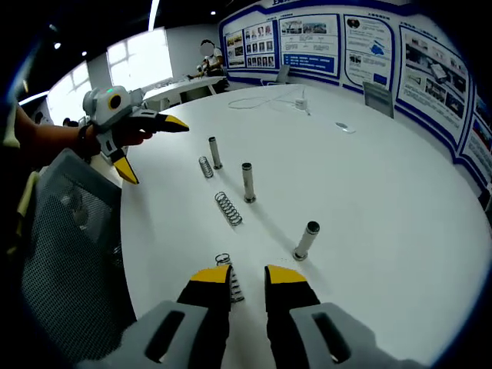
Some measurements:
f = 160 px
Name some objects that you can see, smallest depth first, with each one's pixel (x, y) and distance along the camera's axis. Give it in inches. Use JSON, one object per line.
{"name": "metal pin", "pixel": [312, 229], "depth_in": 4.7}
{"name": "metal spring", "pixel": [221, 259], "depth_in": 6.5}
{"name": "metal spring", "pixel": [232, 215], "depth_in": 8.0}
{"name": "metal pin", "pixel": [250, 197], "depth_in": 8.5}
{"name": "metal spring", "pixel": [207, 170], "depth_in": 10.6}
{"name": "metal pin", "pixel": [217, 164], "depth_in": 10.9}
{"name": "white charger", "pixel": [300, 104], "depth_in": 19.1}
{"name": "gray mesh chair", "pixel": [281, 78], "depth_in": 86.6}

